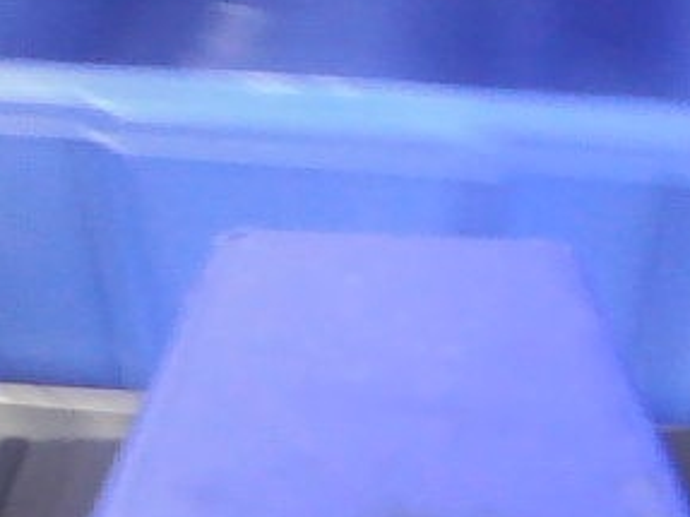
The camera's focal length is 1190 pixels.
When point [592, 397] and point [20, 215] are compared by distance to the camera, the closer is point [592, 397].
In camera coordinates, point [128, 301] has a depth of 47.0 cm.
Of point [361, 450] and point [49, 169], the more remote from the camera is point [49, 169].
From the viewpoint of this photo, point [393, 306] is 10.1 cm away.
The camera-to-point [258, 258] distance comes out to 10.9 cm.
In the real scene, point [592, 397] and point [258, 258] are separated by 3.5 cm, point to point.
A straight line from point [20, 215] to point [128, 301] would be 6.5 cm long.
